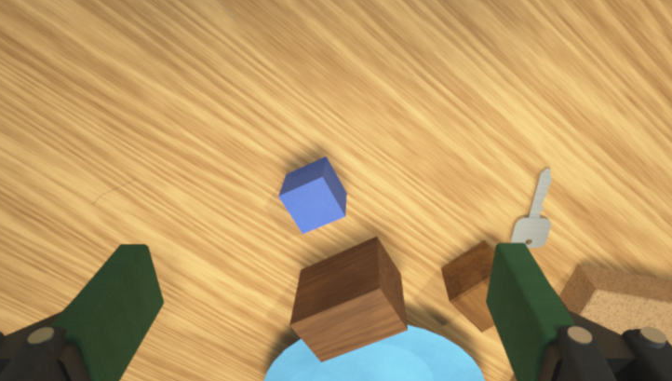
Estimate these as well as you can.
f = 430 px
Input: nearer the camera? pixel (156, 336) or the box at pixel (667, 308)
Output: the box at pixel (667, 308)
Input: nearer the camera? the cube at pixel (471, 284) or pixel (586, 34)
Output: pixel (586, 34)
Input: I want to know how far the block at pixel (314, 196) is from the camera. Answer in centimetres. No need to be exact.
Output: 22 cm
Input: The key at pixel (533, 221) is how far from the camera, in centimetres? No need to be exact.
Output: 25 cm
